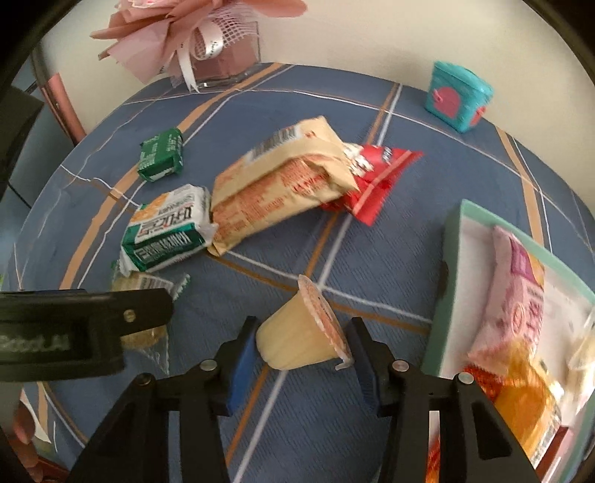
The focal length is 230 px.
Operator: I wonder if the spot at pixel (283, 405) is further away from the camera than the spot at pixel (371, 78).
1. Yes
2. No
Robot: 2.
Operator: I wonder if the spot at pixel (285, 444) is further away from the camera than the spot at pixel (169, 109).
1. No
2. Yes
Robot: 1.
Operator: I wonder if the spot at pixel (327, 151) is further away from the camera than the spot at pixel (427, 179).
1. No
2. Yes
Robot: 1.
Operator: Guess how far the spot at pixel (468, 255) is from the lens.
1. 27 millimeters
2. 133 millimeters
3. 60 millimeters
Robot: 2.
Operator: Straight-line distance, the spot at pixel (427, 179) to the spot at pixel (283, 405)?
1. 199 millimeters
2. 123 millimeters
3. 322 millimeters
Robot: 1.
